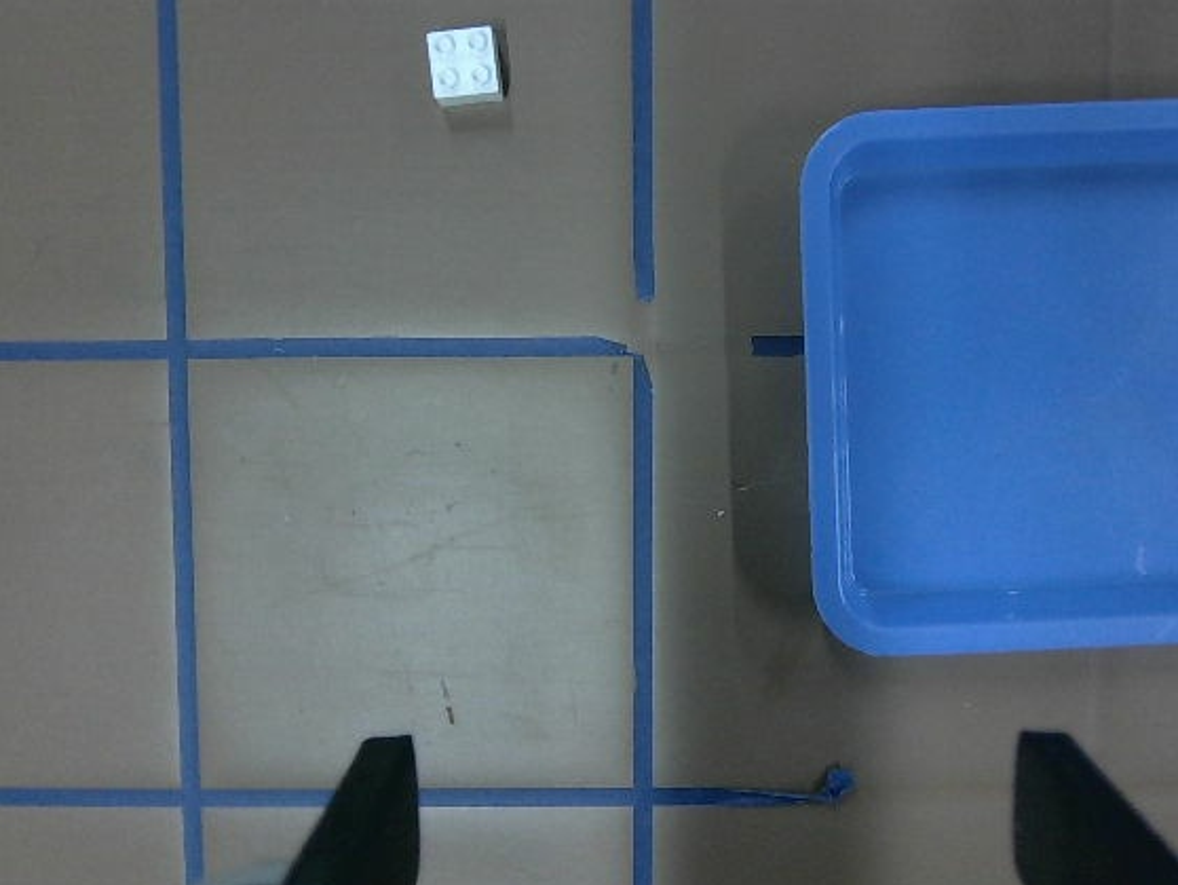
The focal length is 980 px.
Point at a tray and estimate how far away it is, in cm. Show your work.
Pixel: (1058, 294)
Opposite edges: (1056, 104), (1074, 644)
Apparent size = √((1074 − 1056)² + (644 − 104)²) = 540 px
Real size ≈ 26.5 cm
Distance = focal length × real size / apparent size = 980 × 26.5 / 540 = 48.1 cm
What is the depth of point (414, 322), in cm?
50.8
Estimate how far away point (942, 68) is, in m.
0.50
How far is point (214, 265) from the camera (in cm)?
50.6
